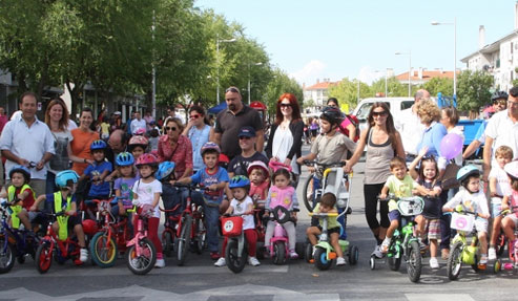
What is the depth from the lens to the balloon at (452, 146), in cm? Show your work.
Opposite edges: (451, 132), (451, 159)
True size across the line of sight ≈ 31.1 cm
Size in the image = 159 - 132 = 27 px
Focal length ≈ 780 px
Distance from the camera = focal length · true size / size in the image = 780 · 31.1 / 27 = 898.4 cm
